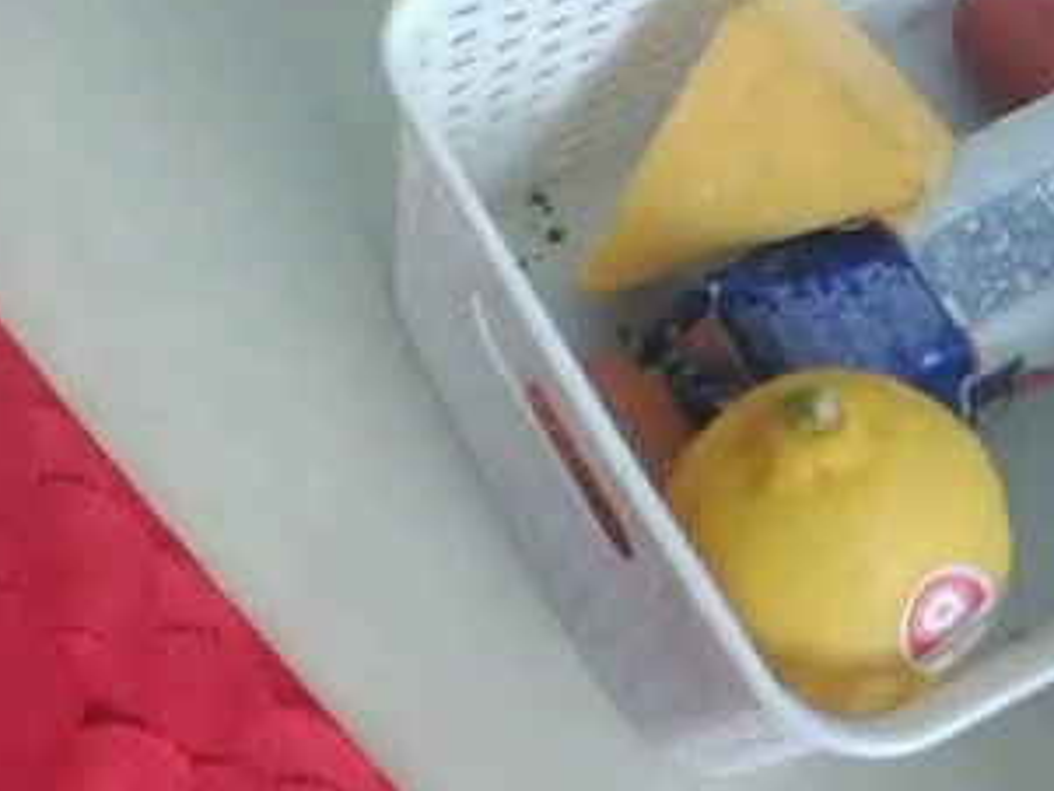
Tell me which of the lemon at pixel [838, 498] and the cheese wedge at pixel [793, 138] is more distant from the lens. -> The more distant is the cheese wedge.
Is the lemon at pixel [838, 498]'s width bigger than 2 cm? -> Yes.
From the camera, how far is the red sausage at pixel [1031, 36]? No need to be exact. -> Close to 36 cm.
